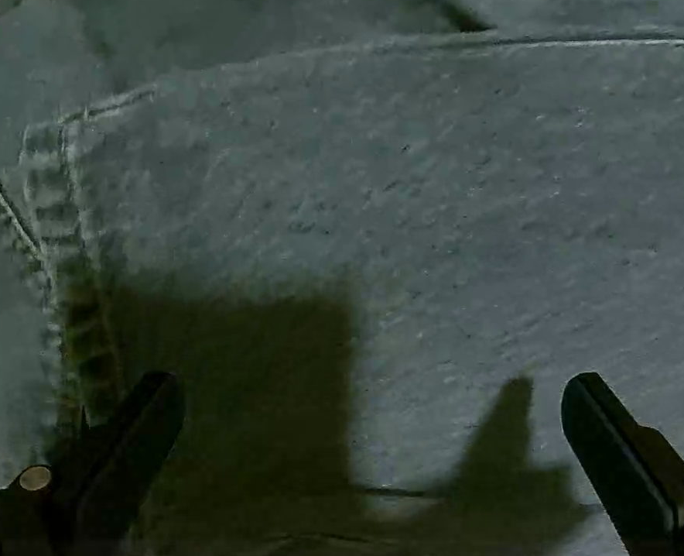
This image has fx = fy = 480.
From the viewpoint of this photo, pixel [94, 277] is 0.12 metres away.
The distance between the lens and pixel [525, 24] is 0.11 metres.
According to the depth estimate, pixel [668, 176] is 0.11 metres from the camera.
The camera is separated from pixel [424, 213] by 0.12 metres.
